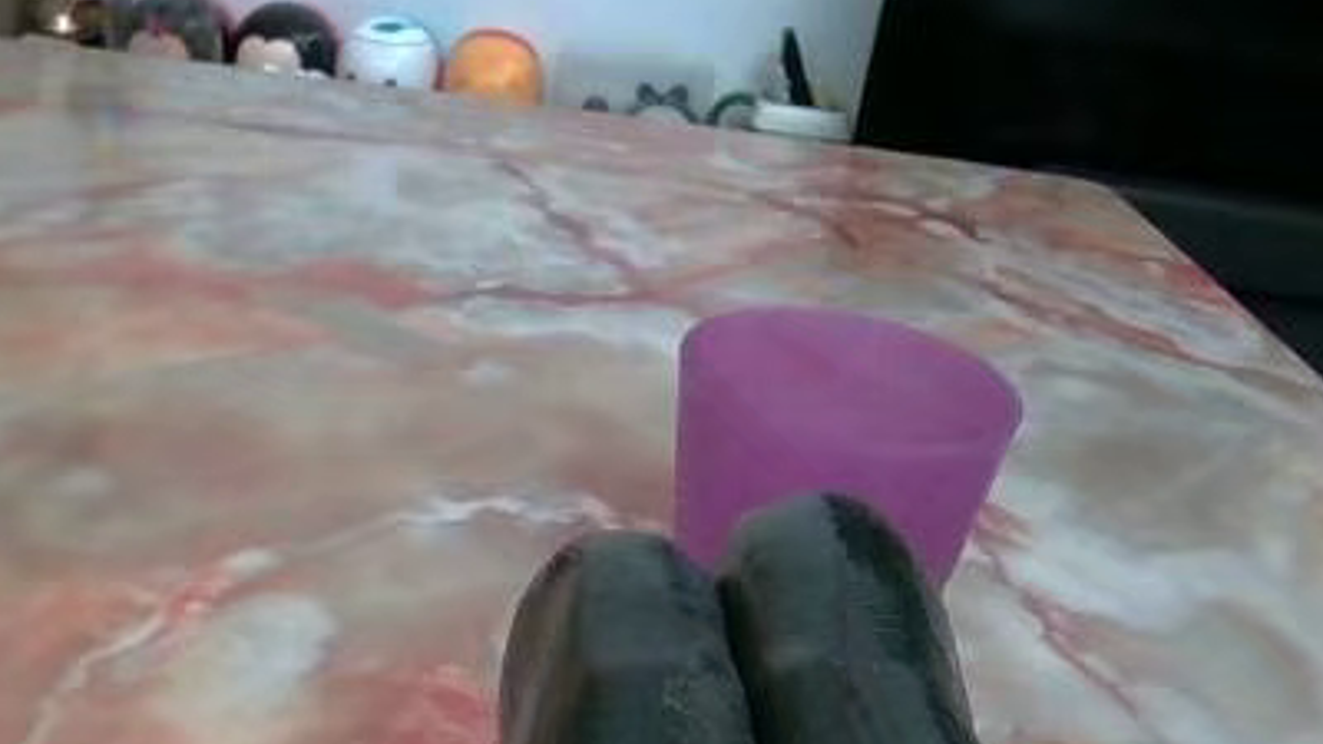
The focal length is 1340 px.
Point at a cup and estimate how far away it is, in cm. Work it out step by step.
Pixel: (802, 398)
Opposite edges: (678, 429), (1001, 456)
Size in pixels = sqrt((1001 - 678)**2 + (456 - 429)**2) = 324 px
True size ~ 6.8 cm
Distance from the camera = focal length * true size / size in pixels = 1340 * 6.8 / 324 = 28.1 cm
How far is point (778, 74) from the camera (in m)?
1.384
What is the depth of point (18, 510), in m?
0.359
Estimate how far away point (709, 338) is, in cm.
29.8
